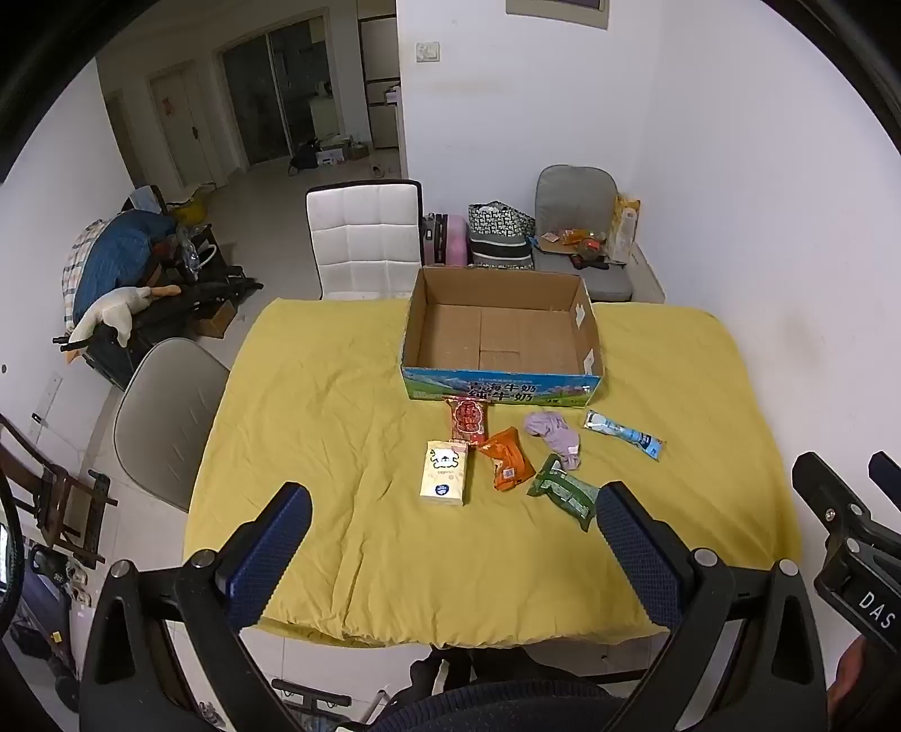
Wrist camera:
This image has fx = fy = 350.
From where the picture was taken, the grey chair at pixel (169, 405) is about 62.2 cm away.
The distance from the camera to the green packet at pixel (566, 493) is 50.9 cm.
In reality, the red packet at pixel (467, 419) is 6.0 cm wide.
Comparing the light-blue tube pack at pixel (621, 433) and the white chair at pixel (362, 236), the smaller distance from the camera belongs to the light-blue tube pack.
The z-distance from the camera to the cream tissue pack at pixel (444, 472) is 53.8 cm.
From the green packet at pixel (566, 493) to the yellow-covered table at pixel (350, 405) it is 41.8 cm.
